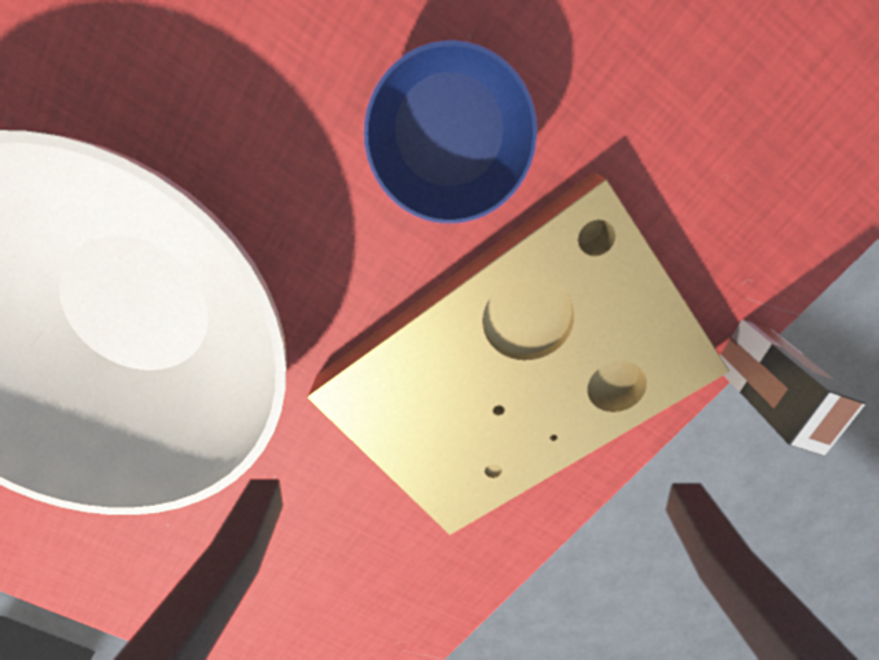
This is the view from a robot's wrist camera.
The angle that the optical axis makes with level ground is 65 degrees.
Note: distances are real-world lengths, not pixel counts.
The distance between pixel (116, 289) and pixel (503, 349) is 9.1 in.
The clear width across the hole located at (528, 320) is 2.0 in.
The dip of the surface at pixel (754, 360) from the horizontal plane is 90 degrees.
